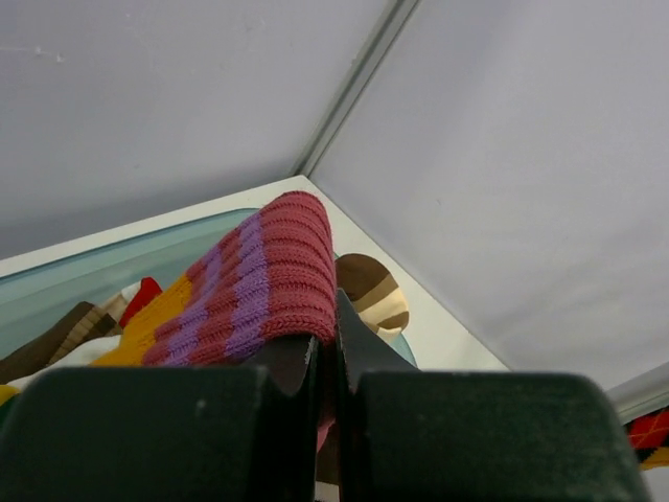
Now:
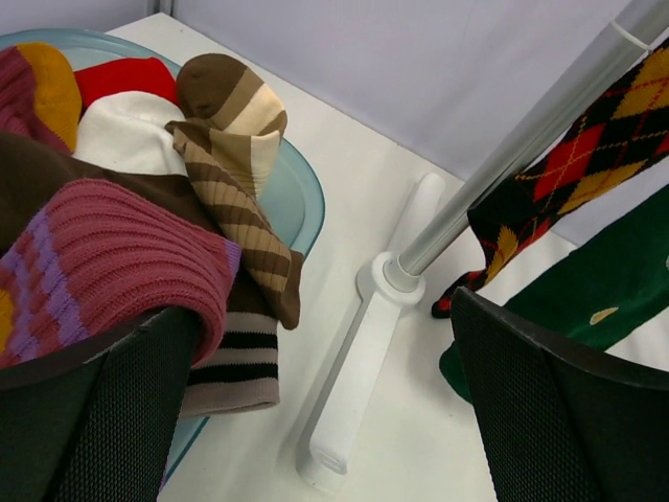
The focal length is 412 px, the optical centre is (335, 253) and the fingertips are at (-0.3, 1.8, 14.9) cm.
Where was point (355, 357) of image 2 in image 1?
out of view
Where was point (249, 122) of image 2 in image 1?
[377, 312]
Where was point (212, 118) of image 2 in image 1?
[353, 303]
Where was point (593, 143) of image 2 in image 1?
out of view
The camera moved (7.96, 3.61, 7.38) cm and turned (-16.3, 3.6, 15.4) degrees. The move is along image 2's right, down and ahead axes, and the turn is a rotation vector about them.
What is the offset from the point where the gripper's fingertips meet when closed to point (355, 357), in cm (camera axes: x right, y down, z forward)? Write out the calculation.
Match in image 1: out of view, so can't triangulate
Depth by eye: about 30.4 cm
Right of the camera = (x - centre x) * depth / focal length = (355 - 335) * 30.4 / 412 = 1.5 cm
Down from the camera = (y - centre y) * depth / focal length = (357 - 253) * 30.4 / 412 = 7.7 cm
Offset = (right, down, depth) - fingertips = (1.5, 7.7, 30.4) - (-0.3, 1.8, 14.9) = (1.8, 5.9, 15.5) cm
Between the fingers? no
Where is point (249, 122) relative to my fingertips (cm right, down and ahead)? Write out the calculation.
Match in image 1: (377, 312)
Lens distortion: small
With the camera's turn undone = (377, 312) rotated by (16.3, -3.6, -15.4) degrees = (350, 186)
Shift in x = 350 - 249 = 101 px
Pixels from centre = 350 - 335 = 15 px
Depth = (focal length * move right - pixels from centre * move ahead) / shift = (412 * 7.96 - 15 * 7.38) / 101 = (3279.52 - 110.7) / 101 = 3168.82 / 101 = 31.4 cm
Right of the camera = (x - centre x) * depth / focal length = (249 - 335) * 31.4 / 412 = -6.6 cm
Down from the camera = (y - centre y) * depth / focal length = (122 - 253) * 31.4 / 412 = -10.0 cm
Offset = (right, down, depth) - fingertips = (-6.6, -10.0, 31.4) - (-0.3, 1.8, 14.9) = (-6.3, -11.8, 16.5) cm
Between the fingers? no
